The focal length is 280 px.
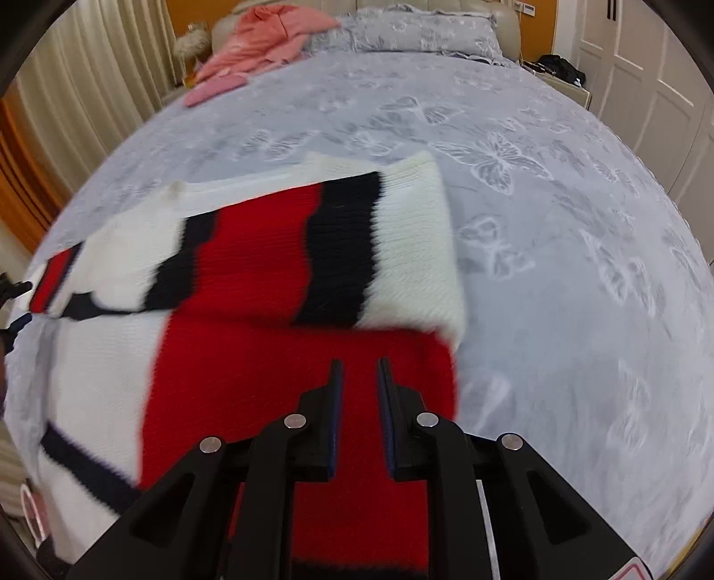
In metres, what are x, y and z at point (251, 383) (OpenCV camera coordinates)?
(-0.069, 0.054, 0.166)

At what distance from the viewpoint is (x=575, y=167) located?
0.295 metres

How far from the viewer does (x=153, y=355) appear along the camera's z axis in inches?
7.10

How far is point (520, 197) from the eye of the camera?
0.831ft

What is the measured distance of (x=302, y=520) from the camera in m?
0.119

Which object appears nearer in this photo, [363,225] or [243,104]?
[363,225]

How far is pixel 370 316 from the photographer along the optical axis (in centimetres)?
18.1

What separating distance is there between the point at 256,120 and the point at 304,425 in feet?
1.811

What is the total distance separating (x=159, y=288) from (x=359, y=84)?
61.2 centimetres

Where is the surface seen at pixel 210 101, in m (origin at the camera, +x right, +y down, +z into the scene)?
(-0.486, -0.653, 0.635)

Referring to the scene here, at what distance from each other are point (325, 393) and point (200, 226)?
0.774ft

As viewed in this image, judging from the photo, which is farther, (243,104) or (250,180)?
(243,104)

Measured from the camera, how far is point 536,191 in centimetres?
25.9

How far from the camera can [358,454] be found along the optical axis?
139 mm

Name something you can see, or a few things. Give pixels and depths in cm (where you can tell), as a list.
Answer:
- bed (557, 232): 22.4 cm
- pillow (419, 26)

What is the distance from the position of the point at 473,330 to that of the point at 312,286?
117 mm

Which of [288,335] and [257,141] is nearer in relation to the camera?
[288,335]

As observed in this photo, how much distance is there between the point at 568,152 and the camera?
0.320 metres
